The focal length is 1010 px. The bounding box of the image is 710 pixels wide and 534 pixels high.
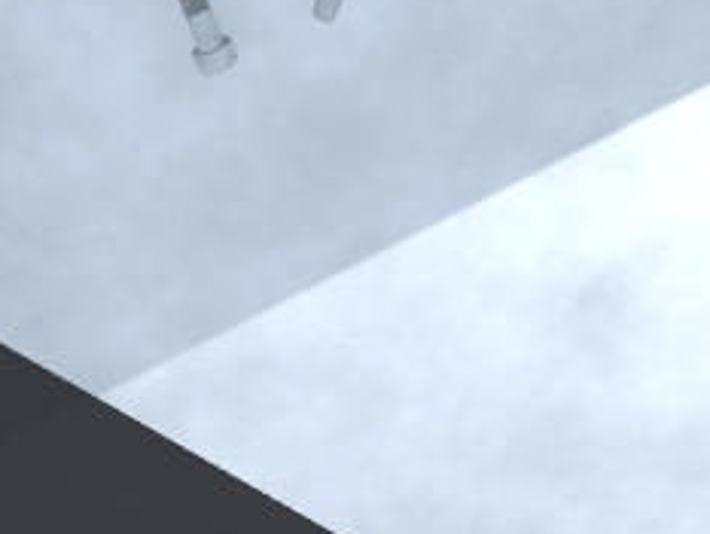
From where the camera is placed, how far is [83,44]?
11.42 inches

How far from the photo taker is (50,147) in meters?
0.31

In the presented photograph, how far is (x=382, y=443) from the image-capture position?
0.39m

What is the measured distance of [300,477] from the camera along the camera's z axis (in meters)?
0.40

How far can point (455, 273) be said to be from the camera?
0.35 m

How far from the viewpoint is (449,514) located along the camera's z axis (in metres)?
0.42

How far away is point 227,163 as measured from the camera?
319 mm

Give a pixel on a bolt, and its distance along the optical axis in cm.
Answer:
(199, 19), 28.1 cm

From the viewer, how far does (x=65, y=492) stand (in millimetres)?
387

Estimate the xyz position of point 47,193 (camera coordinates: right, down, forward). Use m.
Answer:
(-0.099, -0.023, 0.315)
